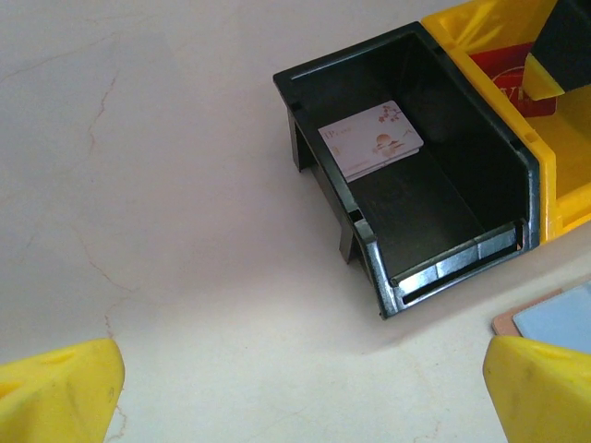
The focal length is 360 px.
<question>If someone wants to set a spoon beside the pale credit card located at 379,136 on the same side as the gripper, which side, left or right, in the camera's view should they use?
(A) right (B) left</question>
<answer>(B)</answer>
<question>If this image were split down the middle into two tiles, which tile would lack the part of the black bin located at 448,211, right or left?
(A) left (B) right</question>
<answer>(A)</answer>
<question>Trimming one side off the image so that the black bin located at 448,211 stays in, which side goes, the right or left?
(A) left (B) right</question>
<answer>(A)</answer>
